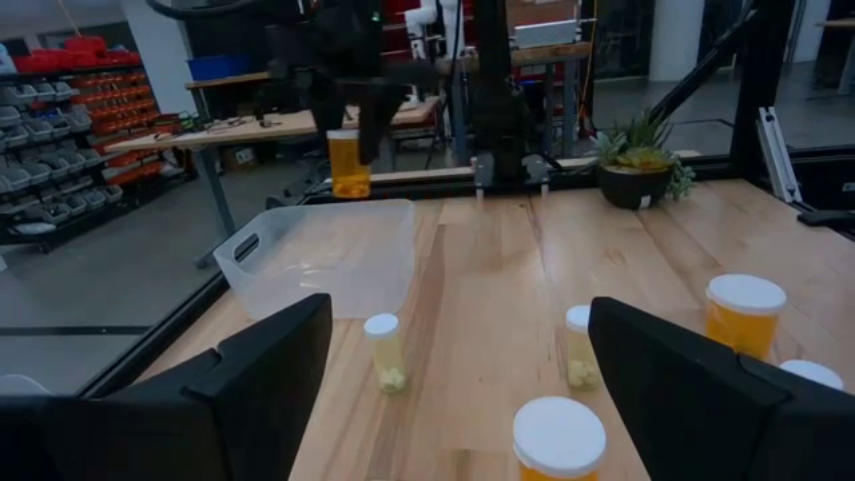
Prompt: How far must the end effector move forward until its tips are level with the round white cap at x=381, y=325, in cm?
Response: 19.0 centimeters

Prompt: To center the gripper's aim on the round white cap at x=381, y=325, which vertical direction in the camera picture?
Response: Down

Prompt: Is the round white cap at x=381, y=325 positioned to the left or right of the gripper in this frame?
Response: Left

